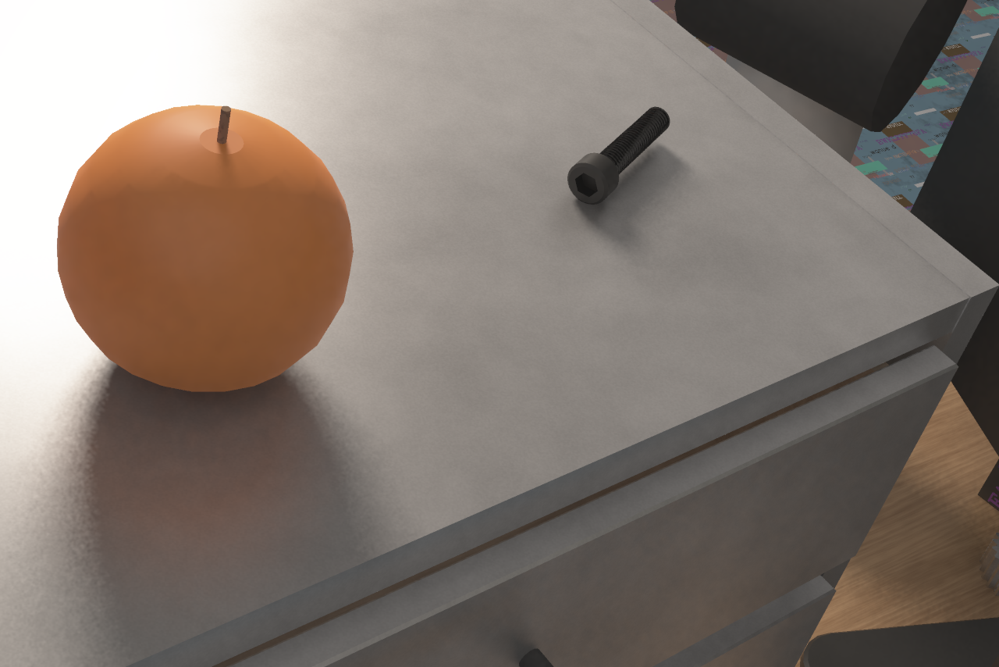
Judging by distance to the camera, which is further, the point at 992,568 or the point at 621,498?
the point at 992,568

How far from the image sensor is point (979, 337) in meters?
0.921

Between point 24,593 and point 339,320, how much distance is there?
13.5 centimetres

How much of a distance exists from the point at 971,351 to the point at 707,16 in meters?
0.255

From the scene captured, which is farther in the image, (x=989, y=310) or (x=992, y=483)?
(x=992, y=483)

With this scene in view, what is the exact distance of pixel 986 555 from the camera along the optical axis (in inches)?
40.94

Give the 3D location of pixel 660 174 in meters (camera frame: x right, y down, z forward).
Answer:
(0.057, -0.056, 0.599)

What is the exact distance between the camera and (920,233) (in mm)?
607

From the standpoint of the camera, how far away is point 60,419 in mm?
451

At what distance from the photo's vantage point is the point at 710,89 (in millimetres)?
650

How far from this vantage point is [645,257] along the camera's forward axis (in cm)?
56.1

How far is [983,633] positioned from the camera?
0.993 meters

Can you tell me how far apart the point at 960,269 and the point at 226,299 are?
0.287m

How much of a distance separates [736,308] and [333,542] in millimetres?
175

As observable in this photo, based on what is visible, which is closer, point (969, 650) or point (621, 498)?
point (621, 498)

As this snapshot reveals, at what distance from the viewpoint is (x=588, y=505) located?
1.629ft

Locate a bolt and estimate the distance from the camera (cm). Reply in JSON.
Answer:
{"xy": [615, 158], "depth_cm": 57.9}

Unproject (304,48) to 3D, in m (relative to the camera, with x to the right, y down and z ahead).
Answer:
(-0.070, -0.102, 0.609)
